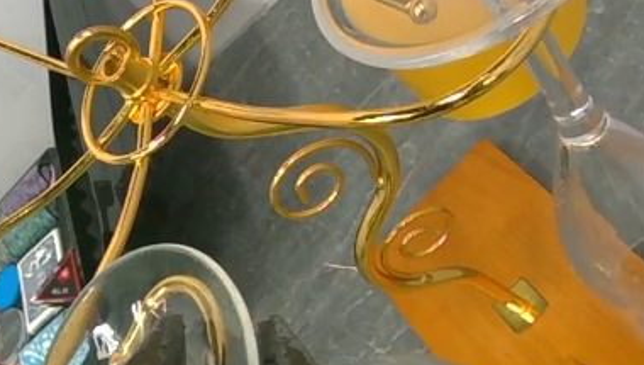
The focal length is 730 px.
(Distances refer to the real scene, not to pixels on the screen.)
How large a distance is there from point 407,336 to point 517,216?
11.0 centimetres

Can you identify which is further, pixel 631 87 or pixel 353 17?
pixel 631 87

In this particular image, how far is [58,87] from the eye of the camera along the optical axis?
74.3cm

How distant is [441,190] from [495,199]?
0.132 feet

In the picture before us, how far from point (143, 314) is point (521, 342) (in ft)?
1.071

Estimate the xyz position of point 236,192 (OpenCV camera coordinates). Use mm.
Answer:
(-79, 10, 663)

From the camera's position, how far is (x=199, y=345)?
5.71 inches

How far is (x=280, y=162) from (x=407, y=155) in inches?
4.99

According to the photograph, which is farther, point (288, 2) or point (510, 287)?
point (288, 2)

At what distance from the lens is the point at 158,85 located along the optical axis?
227 millimetres

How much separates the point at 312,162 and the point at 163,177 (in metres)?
0.192

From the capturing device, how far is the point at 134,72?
0.223m

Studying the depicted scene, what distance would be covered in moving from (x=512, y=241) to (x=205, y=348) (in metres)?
0.351

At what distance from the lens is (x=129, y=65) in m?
0.222

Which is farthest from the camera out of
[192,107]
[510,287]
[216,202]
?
[216,202]

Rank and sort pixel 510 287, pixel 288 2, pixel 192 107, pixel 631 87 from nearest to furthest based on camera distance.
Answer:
pixel 192 107 → pixel 510 287 → pixel 631 87 → pixel 288 2

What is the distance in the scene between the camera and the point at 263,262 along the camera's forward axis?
0.612m

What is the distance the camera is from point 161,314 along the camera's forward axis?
6.11 inches

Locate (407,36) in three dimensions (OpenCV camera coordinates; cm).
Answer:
(1.6, -2.9, 15.3)

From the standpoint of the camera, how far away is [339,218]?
582mm

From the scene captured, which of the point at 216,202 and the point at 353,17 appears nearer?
the point at 353,17

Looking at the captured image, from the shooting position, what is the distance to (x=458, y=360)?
45.7 cm

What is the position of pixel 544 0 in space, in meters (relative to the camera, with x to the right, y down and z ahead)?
(0.039, -0.032, 0.141)
